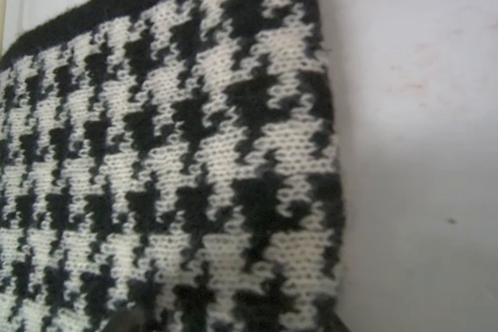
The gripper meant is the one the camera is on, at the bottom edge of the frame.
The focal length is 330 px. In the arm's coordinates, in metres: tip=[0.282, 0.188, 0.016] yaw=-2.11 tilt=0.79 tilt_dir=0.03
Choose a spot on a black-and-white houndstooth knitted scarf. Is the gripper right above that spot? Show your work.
Black-and-white houndstooth knitted scarf: at (152, 154)
Spot straight below the gripper: (220, 328)
Offset right in the picture: about -0.022 m
Offset up in the picture: about 0.047 m
Picture right, in the arm's axes = (cos(yaw), sin(yaw)) = (cos(-2.11), sin(-2.11)) = (-0.513, -0.858)
Picture up, in the arm's axes = (-sin(yaw), cos(yaw)) = (0.858, -0.513)
Move = offset right * picture right + offset up * picture up = -0.022 * (-0.513, -0.858) + 0.047 * (0.858, -0.513) = (0.052, -0.005) m
New position = tip + move = (0.282, 0.188) + (0.052, -0.005) = (0.334, 0.183) m
Distance to move = sqrt(0.052^2 + (-0.005)^2) = 0.052 m
Lined up (within 0.02 m)? 0.052 >= 0.02, so no
